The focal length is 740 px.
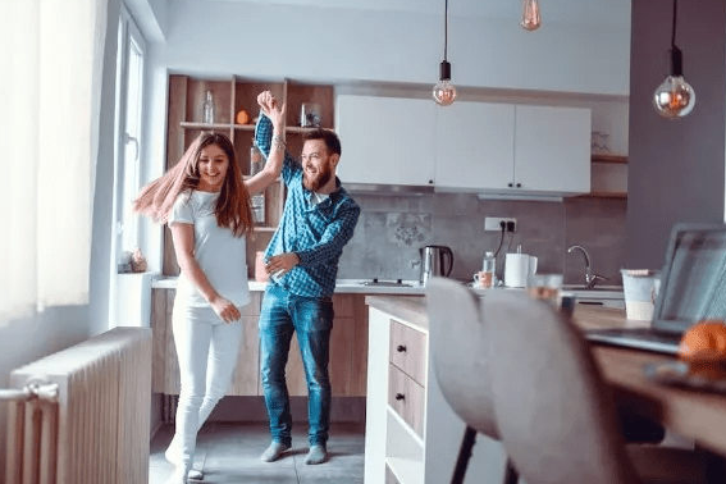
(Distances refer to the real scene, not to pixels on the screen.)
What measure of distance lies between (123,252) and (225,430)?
1224 millimetres

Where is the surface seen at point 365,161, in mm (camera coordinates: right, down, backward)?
(16, -506, -4660)

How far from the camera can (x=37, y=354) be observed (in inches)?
81.3

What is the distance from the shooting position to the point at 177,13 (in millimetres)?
4580

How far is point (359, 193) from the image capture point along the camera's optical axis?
16.4 ft

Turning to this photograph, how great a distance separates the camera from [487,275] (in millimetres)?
4598

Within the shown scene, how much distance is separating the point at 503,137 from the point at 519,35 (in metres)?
0.72

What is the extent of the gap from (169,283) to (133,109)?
1069 millimetres

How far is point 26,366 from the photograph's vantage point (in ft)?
5.70

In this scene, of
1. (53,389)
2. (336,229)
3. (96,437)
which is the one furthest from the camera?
(336,229)

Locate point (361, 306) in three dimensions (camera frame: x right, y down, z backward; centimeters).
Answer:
(-1, 39, -444)

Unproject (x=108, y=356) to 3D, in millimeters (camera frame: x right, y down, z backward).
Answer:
(-715, 322, -2051)

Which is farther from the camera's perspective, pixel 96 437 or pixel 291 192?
pixel 291 192

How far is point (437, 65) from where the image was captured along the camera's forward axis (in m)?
4.84

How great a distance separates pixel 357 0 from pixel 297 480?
2902 millimetres

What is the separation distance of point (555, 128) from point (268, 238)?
2033 millimetres

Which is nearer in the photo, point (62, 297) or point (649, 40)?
point (62, 297)

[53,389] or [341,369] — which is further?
[341,369]

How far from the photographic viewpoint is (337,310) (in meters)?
4.43

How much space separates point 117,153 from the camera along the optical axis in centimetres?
370

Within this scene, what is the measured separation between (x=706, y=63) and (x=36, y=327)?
3026 millimetres

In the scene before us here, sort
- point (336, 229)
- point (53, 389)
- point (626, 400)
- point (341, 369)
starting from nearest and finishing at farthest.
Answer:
point (626, 400) < point (53, 389) < point (336, 229) < point (341, 369)

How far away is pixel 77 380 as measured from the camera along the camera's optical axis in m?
1.73
